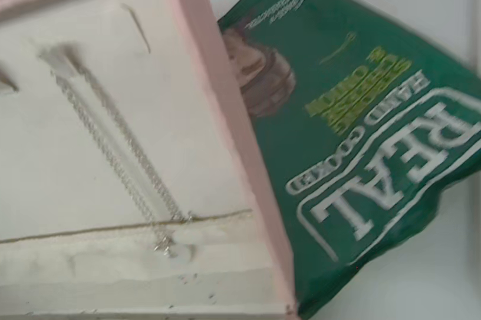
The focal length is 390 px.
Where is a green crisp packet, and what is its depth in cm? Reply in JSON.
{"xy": [381, 133], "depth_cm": 27.2}
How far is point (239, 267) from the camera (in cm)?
21.6
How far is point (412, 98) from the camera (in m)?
0.277
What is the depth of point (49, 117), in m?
0.154
